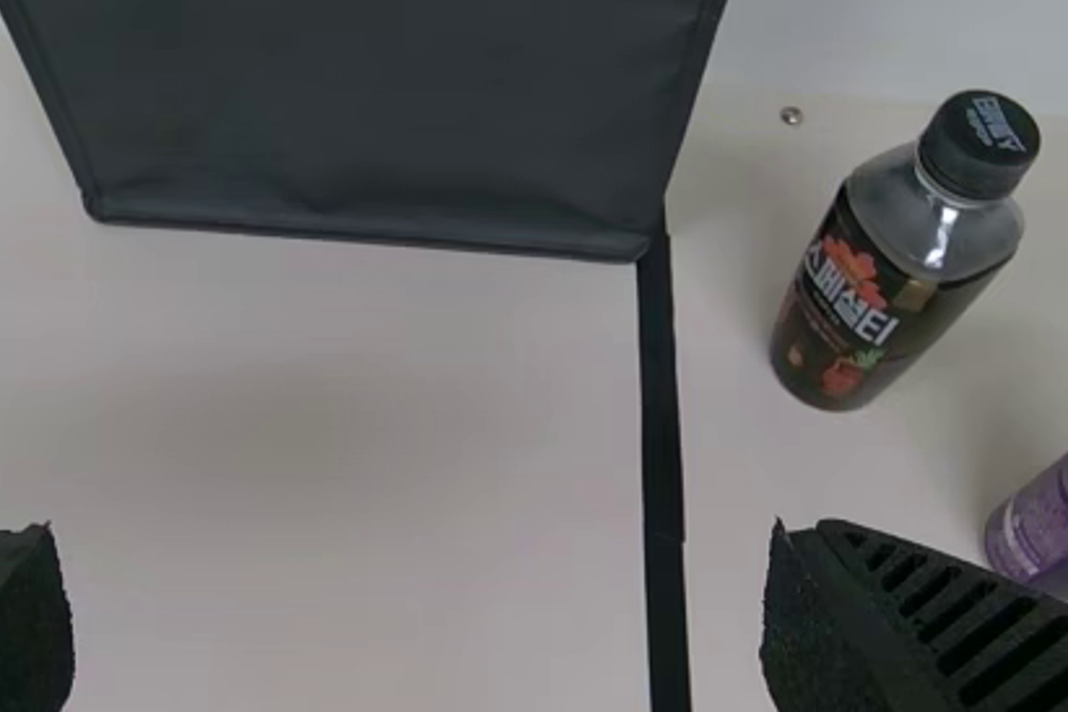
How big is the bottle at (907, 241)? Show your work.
Actual size ≈ 16.2 cm
Endpoints: (781, 378), (1027, 114)
Size in the image = sqrt((1027 - 781)^2 + (378 - 114)^2) = 361 px
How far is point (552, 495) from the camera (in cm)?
48.1
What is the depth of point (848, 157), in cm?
58.9
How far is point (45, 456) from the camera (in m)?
0.470
